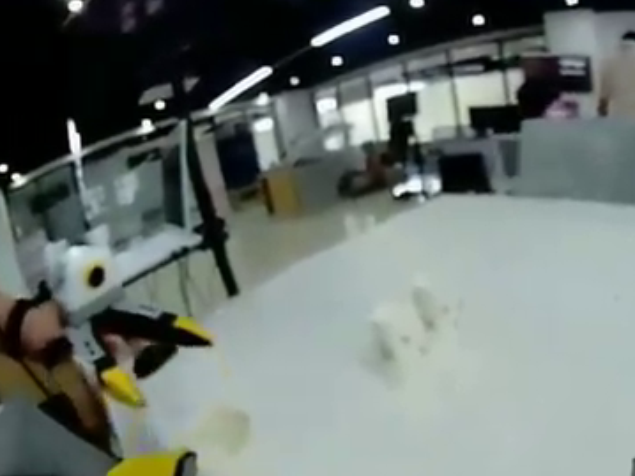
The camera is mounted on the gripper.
The distance between the camera and point x=577, y=310 comes out to 417 mm.
The direct distance between point x=234, y=207 and point x=174, y=324 works out to 6518 mm.
Point x=588, y=471 has a depth from the camera of 197 mm.
The camera depth at point x=628, y=149 is 775 mm.
